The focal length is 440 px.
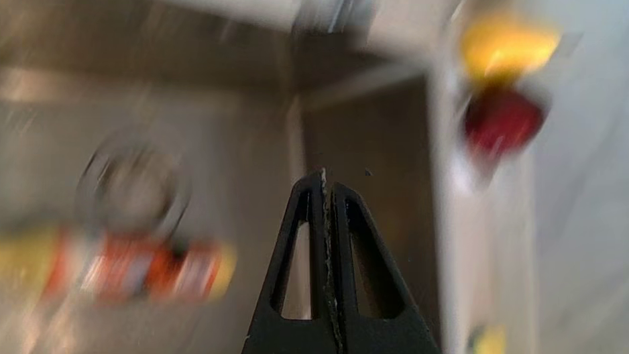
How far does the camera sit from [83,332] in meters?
0.406

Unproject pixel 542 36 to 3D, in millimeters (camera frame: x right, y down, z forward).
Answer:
(238, -146, 490)

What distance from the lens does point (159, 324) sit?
46.7 centimetres

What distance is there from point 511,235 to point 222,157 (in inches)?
14.85

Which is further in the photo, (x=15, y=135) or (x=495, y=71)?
(x=495, y=71)

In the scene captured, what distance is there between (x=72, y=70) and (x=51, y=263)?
176mm

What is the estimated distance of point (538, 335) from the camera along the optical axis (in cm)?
56.2

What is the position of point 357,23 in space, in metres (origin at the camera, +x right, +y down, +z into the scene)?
(0.037, -0.137, 0.410)

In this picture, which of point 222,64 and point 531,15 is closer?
point 222,64

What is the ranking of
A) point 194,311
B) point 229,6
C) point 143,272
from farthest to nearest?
point 194,311 → point 143,272 → point 229,6

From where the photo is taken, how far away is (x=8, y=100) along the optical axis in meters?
0.374

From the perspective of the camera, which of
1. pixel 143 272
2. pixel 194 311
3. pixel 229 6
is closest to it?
pixel 229 6

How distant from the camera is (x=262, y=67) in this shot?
18.77 inches

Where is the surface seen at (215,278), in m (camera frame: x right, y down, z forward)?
(-0.108, 0.111, 0.466)

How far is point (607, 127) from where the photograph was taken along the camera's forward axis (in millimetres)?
514

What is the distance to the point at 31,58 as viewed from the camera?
0.348 metres

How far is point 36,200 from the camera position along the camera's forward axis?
388 millimetres

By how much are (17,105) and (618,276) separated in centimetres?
64.4

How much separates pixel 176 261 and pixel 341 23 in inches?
10.73

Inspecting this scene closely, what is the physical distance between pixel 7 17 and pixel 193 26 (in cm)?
12.5

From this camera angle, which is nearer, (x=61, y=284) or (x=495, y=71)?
(x=61, y=284)

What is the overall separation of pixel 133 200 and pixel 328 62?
26.0cm

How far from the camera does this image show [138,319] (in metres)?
0.450
